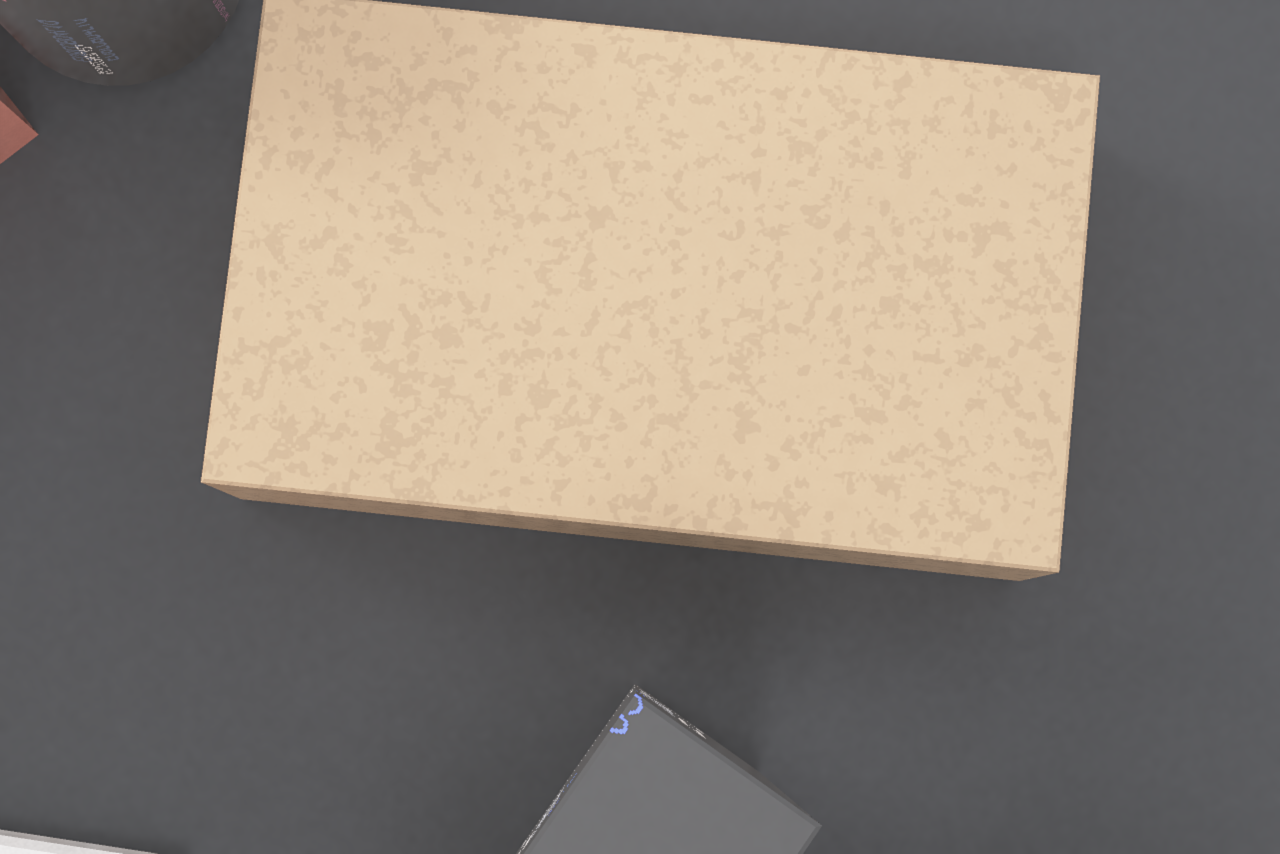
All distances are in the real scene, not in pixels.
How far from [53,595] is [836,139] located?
0.216 m

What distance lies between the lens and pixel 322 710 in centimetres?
49.8

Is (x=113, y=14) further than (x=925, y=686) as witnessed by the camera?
No

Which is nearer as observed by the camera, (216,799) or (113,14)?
(113,14)

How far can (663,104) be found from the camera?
46.5 centimetres

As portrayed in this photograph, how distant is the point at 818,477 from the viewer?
17.95 inches

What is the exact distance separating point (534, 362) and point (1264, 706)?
0.641 feet

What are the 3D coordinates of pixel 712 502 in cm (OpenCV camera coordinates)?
(1.6, 1.7, 45.5)

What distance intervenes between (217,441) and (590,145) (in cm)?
10.5

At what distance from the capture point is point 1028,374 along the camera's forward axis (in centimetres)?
45.9

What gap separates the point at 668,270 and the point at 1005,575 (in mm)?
108

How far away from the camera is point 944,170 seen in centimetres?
46.4

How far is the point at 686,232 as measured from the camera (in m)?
0.462

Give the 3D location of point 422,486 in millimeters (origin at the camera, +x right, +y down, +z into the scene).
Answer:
(-48, 13, 455)

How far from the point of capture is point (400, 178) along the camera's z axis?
1.519 feet

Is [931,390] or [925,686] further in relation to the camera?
[925,686]

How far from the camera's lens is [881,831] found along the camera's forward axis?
0.495 meters
